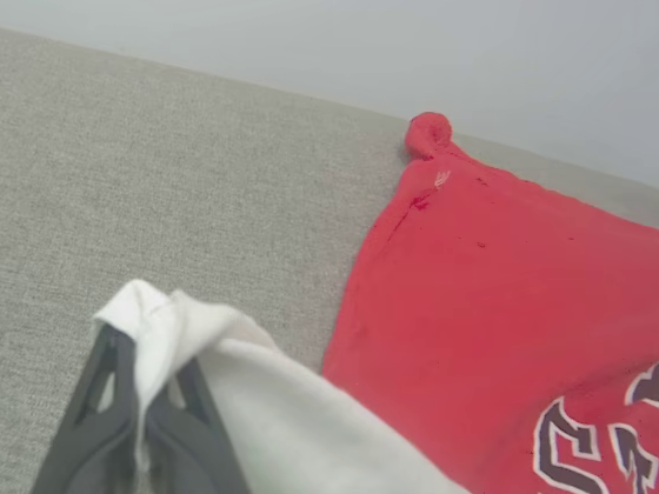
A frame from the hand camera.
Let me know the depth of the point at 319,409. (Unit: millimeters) Relative to the camera, the point at 319,409 sits at a depth of 106mm.
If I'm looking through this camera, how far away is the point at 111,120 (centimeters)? The point at 111,120 sits 33.0cm from the camera.
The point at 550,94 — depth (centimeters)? In camera coordinates, the point at 550,94 has a depth of 70.4cm.
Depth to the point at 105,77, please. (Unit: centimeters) In camera coordinates, the point at 105,77 has a depth of 38.3cm.
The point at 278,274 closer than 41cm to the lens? yes
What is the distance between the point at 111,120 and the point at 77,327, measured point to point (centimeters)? The actual distance between the point at 111,120 and the point at 77,327 is close to 17.0cm.
